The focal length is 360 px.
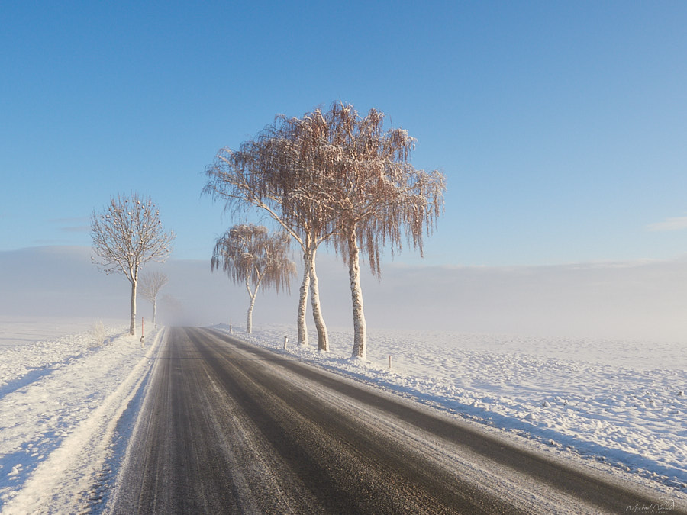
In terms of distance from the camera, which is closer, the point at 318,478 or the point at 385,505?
the point at 385,505

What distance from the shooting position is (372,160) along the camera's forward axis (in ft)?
47.6

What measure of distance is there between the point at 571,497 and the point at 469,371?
40.1 ft

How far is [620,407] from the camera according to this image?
8.92 meters

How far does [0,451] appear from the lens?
186 inches

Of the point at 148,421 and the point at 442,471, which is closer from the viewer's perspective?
the point at 442,471

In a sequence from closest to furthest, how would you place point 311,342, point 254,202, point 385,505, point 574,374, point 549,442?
point 385,505 < point 549,442 < point 574,374 < point 254,202 < point 311,342

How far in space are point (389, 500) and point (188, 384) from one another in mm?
7899

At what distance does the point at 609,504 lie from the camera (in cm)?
355

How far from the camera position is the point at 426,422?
21.0 feet

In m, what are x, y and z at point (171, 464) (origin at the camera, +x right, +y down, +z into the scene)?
(-2.11, 2.54, 4.38)

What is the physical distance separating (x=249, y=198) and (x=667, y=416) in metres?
17.7

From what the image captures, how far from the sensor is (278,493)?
356 cm

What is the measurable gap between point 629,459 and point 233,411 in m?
6.41

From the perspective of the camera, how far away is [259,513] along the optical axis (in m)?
3.18

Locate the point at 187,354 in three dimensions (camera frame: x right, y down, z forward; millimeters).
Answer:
(-7463, 4635, 17062)

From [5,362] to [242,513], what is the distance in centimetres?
1640

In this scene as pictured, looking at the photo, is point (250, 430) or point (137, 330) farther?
point (137, 330)

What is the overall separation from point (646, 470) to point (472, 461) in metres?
2.26

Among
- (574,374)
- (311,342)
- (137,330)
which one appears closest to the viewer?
(574,374)

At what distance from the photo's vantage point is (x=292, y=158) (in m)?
16.1

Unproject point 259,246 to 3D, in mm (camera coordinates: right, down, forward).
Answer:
(-8036, -1091, 34000)

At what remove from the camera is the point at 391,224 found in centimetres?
1559
